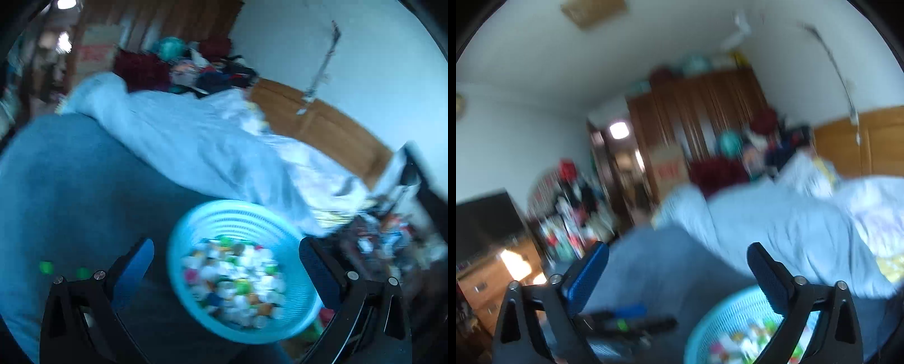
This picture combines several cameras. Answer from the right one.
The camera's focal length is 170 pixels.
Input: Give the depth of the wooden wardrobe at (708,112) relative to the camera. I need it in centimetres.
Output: Approx. 206.1 centimetres
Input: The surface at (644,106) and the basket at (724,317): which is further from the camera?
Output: The surface at (644,106)
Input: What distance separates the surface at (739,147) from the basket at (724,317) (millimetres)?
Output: Approx. 1777 millimetres
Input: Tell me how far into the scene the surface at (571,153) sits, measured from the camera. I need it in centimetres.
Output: Approx. 212.8 centimetres
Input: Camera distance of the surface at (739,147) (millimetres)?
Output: Approx. 1798 millimetres
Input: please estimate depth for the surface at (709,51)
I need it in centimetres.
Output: Approx. 178.8 centimetres
